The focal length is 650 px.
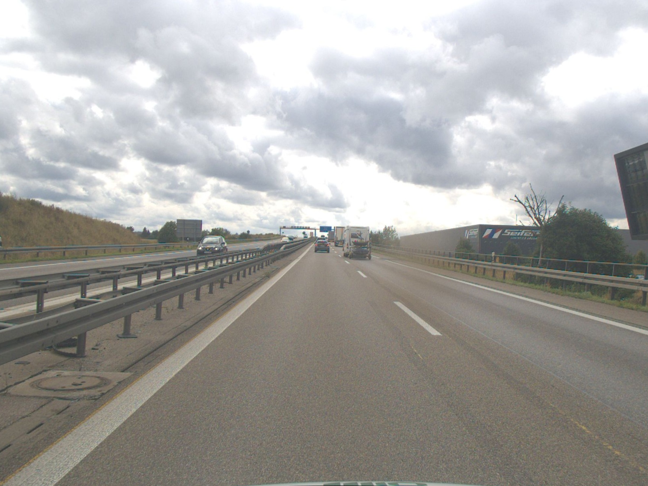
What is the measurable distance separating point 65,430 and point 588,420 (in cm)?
438

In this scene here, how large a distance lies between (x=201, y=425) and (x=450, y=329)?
22.7 feet

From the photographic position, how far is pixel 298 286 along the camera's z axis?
21.6 m

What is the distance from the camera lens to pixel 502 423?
5.54 m

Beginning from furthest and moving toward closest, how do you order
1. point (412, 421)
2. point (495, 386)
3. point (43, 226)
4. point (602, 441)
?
point (43, 226) → point (495, 386) → point (412, 421) → point (602, 441)

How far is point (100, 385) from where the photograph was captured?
6.86 meters

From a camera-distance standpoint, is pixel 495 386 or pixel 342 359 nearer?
pixel 495 386

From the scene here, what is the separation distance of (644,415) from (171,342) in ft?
21.8

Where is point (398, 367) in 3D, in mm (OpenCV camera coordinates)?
(906, 1446, 7965)

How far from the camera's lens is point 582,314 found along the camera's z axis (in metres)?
14.5

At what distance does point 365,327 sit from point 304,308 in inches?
129

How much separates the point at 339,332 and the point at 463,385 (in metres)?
4.21

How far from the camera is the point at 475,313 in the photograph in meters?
14.1

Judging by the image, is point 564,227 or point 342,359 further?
point 564,227

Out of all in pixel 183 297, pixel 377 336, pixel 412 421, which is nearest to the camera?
pixel 412 421

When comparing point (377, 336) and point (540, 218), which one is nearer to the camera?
point (377, 336)

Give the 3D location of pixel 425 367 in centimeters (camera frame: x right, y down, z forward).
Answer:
(122, 144, 786)

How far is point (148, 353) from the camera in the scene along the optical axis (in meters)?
8.99

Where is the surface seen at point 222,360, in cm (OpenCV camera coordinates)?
(-128, 142, 832)

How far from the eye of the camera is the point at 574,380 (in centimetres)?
730

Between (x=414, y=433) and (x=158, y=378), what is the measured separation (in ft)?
10.8

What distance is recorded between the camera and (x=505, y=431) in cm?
531

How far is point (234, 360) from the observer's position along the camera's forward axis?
8341 millimetres
